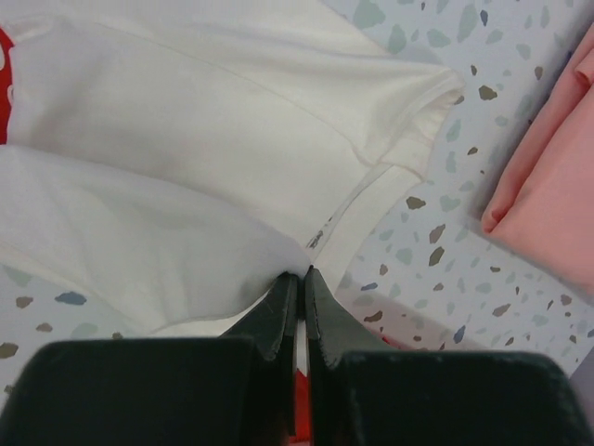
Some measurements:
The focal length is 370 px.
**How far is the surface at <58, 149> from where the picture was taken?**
23.0 centimetres

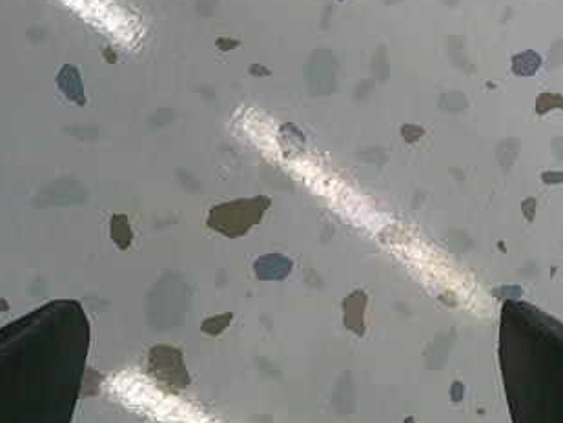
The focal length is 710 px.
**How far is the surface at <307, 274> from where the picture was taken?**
29.4 centimetres

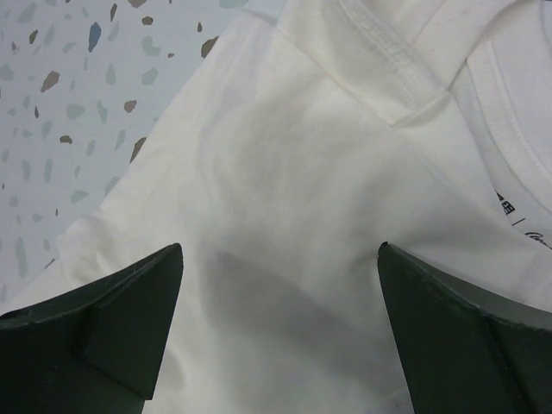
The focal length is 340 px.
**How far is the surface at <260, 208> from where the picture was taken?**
18.5 centimetres

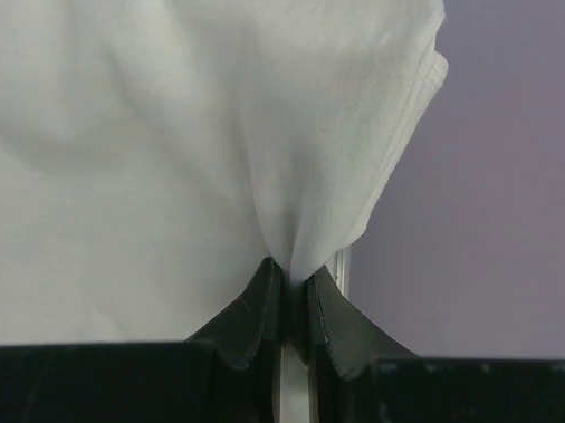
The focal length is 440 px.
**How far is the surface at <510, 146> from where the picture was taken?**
31.8 centimetres

